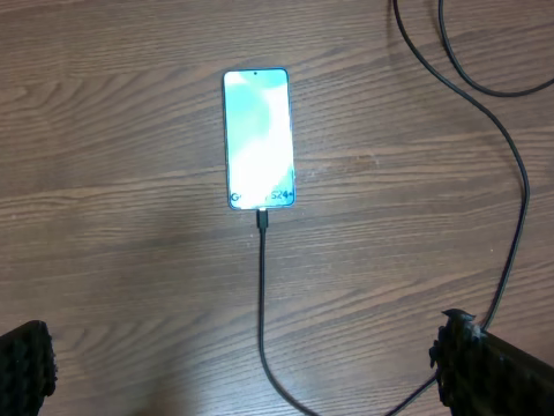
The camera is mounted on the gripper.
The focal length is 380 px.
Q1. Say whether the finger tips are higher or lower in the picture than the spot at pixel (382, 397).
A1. higher

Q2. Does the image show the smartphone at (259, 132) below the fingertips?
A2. no

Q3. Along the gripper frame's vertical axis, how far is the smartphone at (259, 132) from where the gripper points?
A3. down: 1.5 inches

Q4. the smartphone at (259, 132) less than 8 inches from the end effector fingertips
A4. no

